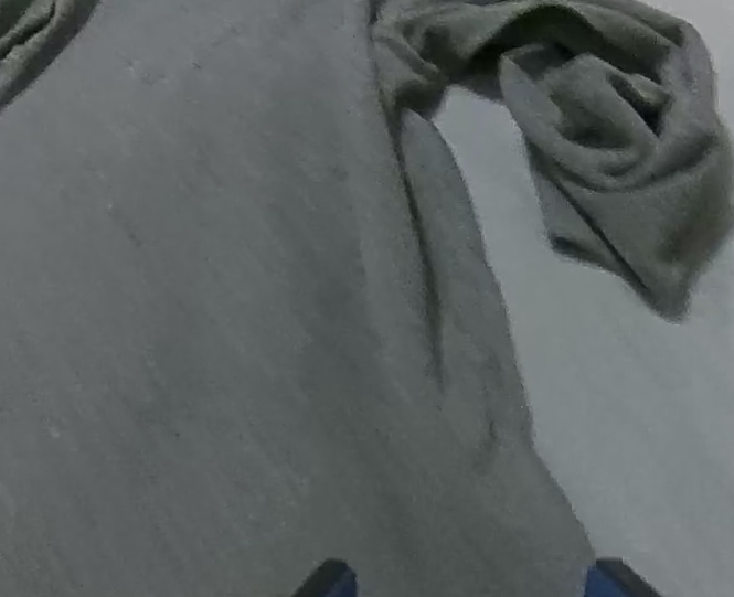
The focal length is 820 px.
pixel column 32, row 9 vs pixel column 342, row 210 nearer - Pixel column 342, row 210.
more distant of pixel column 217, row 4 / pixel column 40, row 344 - Pixel column 217, row 4.
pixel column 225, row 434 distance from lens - 25.8cm.
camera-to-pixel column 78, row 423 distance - 27.7cm.
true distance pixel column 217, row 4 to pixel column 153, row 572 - 32.6cm.
